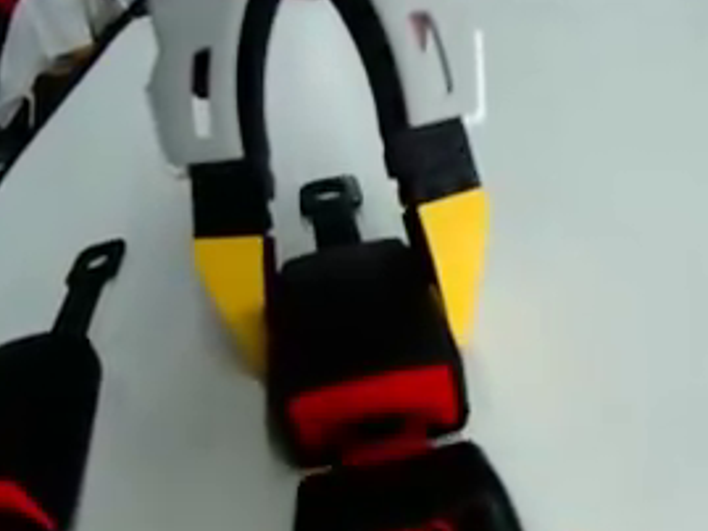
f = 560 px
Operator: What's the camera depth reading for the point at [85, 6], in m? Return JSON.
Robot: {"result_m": 1.500}
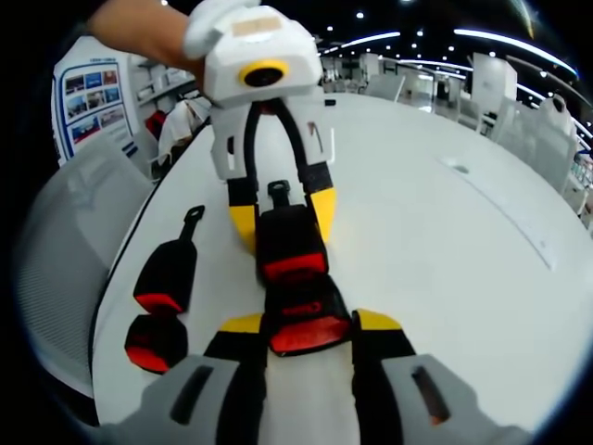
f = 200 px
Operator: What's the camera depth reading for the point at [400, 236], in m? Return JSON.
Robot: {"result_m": 0.172}
